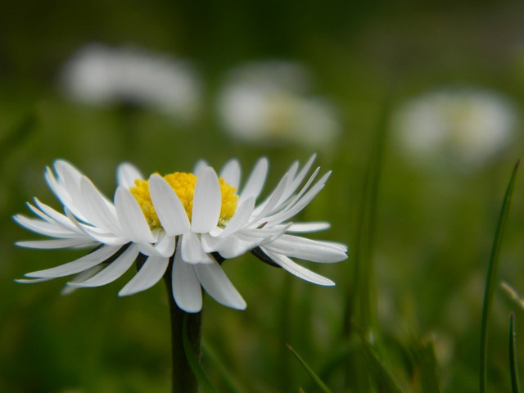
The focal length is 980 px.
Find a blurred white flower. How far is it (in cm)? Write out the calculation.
Position in the image: (133, 80)
Edge pixels: (63, 69), (199, 92)
Apparent size = √((199 - 63)² + (92 - 69)²) = 138 px
True size ≈ 2.5 cm
Depth = focal length × true size / apparent size = 980 × 2.5 / 138 = 17.8 cm
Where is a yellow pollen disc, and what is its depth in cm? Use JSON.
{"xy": [184, 196], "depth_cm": 6.6}
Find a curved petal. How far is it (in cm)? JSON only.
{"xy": [77, 264], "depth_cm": 6.1}
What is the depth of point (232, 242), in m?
0.056
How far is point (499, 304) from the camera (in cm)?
9.5
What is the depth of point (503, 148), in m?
0.170
